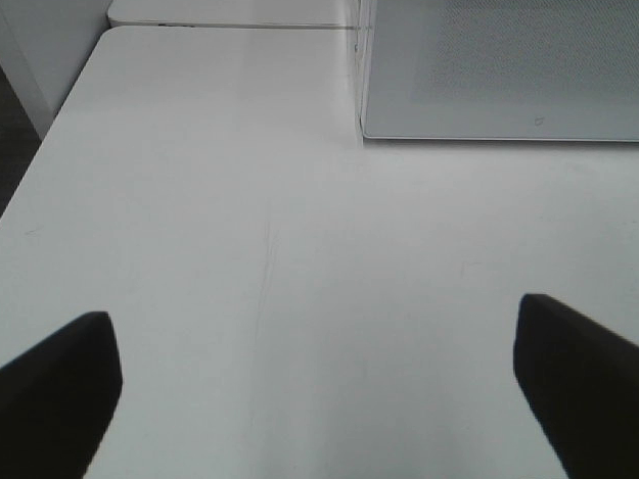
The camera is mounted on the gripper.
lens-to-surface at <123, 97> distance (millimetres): 588
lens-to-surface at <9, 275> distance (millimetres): 435
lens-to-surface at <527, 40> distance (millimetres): 433
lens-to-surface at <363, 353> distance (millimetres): 390
